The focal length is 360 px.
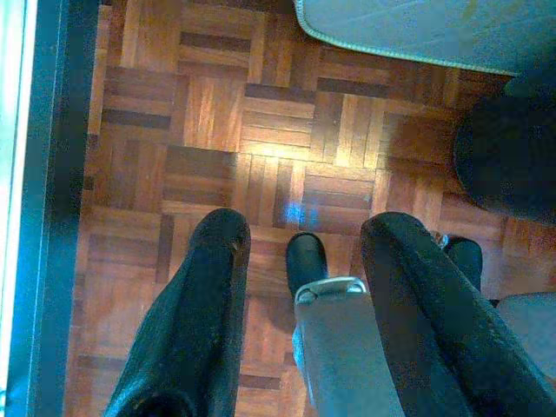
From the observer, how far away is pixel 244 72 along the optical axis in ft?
2.092

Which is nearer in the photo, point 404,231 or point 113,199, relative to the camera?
point 404,231

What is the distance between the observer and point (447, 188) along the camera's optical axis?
0.659m

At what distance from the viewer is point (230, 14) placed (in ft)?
2.063

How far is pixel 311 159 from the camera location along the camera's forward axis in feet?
2.143

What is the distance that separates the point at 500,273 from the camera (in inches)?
26.23

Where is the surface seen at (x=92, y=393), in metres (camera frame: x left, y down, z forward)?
(0.348, 0.343, 0.654)

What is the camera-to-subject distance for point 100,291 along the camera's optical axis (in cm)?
64.8

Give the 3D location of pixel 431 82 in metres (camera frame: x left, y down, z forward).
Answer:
(-0.274, -0.228, 0.644)

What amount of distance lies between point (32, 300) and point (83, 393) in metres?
0.219

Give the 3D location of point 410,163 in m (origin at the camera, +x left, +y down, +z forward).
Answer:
(-0.240, -0.082, 0.657)

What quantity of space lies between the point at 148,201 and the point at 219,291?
24.45 inches

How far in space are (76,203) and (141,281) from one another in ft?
0.591

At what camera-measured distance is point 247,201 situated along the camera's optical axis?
2.144ft

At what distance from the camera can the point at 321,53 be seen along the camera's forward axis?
0.637 metres

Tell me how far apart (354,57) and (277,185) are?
0.269m

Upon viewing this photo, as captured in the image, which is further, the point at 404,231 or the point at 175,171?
the point at 175,171

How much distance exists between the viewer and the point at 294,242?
0.649 m

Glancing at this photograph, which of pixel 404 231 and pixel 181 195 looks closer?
pixel 404 231

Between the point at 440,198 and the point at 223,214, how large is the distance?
25.25 inches

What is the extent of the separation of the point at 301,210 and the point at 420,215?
0.732 feet
